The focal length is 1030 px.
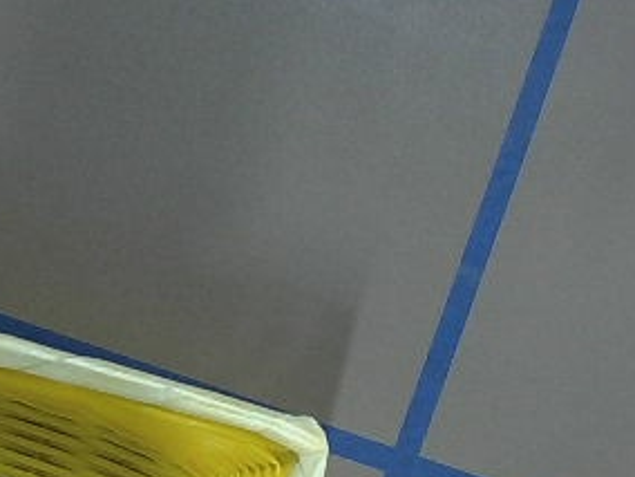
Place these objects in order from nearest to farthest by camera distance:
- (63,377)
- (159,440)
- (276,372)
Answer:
(63,377) → (159,440) → (276,372)

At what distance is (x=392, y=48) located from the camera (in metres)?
0.408

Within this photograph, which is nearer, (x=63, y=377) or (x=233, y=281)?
(x=63, y=377)

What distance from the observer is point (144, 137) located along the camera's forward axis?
1.315 ft

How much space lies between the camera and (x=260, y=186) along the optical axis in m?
0.401

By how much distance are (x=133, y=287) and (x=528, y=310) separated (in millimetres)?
153

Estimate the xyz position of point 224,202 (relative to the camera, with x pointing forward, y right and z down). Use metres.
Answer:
(0.400, -0.035, -0.013)

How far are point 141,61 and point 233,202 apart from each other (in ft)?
0.207

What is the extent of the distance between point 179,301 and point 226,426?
0.277ft

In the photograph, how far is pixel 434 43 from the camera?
1.342 feet

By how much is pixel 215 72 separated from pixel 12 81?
7.6 centimetres

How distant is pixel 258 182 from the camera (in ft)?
1.317

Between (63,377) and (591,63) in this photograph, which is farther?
(591,63)

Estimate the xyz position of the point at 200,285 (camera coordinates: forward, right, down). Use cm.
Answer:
(39.7, -4.5, 1.8)

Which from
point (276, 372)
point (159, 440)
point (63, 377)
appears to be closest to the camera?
point (63, 377)

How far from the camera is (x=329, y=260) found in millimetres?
400

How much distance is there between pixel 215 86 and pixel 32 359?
13.6cm

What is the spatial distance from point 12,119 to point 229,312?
0.355 ft

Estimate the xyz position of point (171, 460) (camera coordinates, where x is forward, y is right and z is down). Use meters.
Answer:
(0.376, -0.054, 0.081)

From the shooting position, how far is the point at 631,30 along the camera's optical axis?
1.355 feet

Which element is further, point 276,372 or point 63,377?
point 276,372

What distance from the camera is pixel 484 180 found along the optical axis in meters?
0.406

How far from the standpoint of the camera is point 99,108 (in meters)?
0.401
